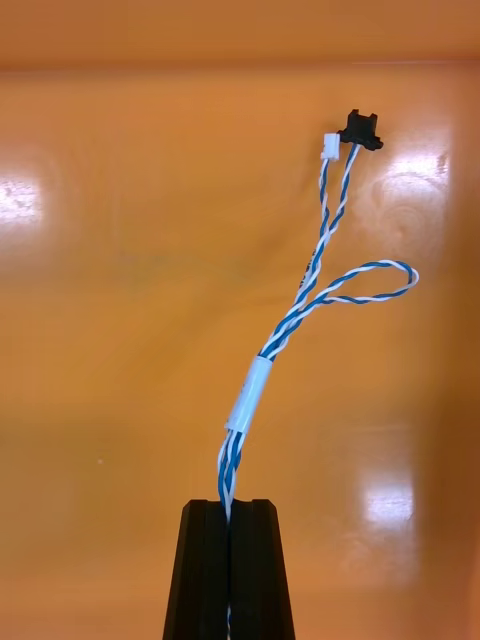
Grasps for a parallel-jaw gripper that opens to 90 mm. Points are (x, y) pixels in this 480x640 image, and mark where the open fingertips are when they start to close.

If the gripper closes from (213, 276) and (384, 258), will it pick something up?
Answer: No

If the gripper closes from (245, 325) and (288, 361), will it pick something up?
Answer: Yes

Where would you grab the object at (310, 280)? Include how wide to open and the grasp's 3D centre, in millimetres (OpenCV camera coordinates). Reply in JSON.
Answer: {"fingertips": [[267, 285], [285, 385]], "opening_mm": 39, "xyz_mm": [16, 6, 144]}

